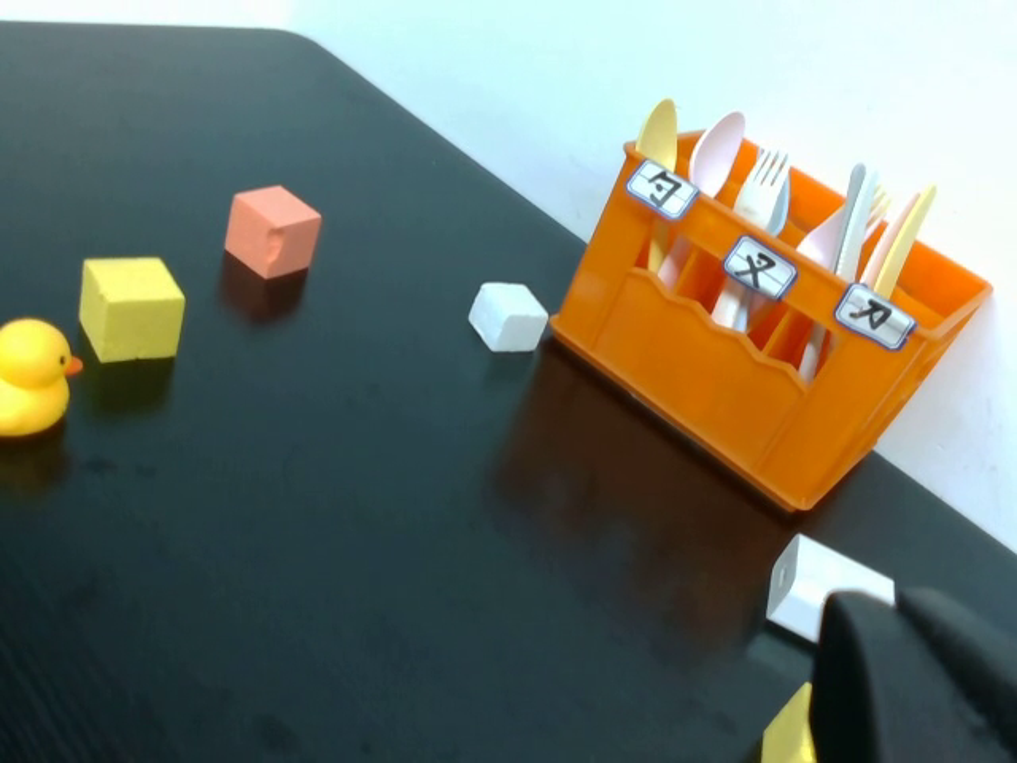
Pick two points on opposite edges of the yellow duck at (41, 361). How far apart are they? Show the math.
Physical size ≈ 4.6 cm
Endpoints: (41, 321), (41, 431)
Size in pixels = 431 − 321 = 110 px
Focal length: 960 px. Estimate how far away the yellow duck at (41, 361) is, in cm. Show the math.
Depth = focal length × physical size / size in pixels = 960 × 4.6 / 110 = 40.1 cm
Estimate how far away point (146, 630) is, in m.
0.353
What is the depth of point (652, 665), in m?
0.429
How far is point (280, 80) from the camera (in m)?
0.782
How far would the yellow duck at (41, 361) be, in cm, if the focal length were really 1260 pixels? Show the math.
Depth = focal length × physical size / size in pixels = 1260 × 4.6 / 110 = 52.7 cm
